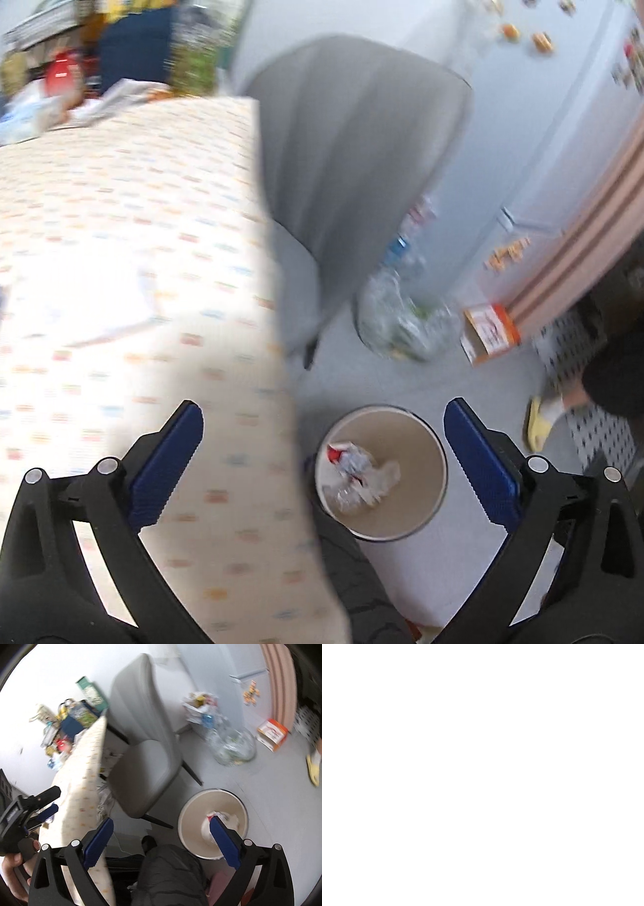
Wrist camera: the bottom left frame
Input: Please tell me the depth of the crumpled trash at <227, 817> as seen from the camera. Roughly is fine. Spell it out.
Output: Fifty centimetres.
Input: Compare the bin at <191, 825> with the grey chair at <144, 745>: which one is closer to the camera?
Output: The bin.
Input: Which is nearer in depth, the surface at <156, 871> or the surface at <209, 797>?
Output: The surface at <156, 871>.
